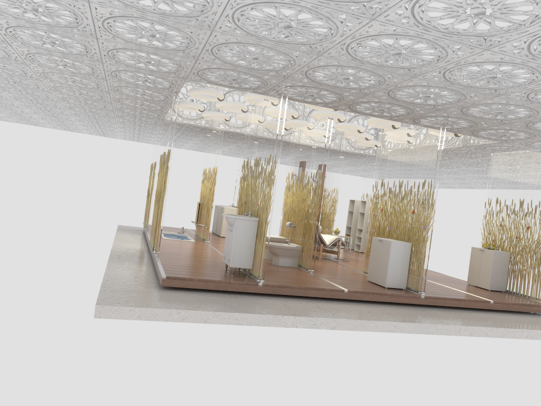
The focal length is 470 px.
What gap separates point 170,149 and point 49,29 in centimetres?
258

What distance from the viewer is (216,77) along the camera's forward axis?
22.7ft

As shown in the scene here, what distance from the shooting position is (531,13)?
365 centimetres

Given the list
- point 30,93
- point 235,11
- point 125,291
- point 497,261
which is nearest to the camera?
point 235,11

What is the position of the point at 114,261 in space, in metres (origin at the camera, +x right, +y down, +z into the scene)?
(-2.44, 0.92, 7.34)

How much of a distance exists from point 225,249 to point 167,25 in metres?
3.20

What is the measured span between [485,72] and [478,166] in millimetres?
8461

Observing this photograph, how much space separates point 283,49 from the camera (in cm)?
531

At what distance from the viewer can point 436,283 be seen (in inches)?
335

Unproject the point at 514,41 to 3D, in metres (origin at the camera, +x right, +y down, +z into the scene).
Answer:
(2.20, -1.46, 4.23)

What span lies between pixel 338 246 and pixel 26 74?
714 centimetres

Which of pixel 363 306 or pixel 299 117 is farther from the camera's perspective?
pixel 299 117

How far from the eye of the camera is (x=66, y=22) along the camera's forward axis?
5357 mm

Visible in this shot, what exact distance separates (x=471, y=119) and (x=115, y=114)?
8570 mm

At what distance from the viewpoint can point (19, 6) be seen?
16.3 ft

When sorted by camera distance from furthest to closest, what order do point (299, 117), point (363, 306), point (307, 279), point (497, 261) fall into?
1. point (299, 117)
2. point (497, 261)
3. point (307, 279)
4. point (363, 306)

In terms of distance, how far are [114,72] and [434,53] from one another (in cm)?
494

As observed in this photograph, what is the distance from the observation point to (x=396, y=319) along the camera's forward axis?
19.0 ft

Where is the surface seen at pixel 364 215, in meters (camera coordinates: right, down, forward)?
(2.72, 0.36, 13.58)

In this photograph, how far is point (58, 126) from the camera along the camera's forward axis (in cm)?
1653

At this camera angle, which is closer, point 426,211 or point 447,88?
point 447,88

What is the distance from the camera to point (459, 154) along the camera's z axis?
11135 millimetres
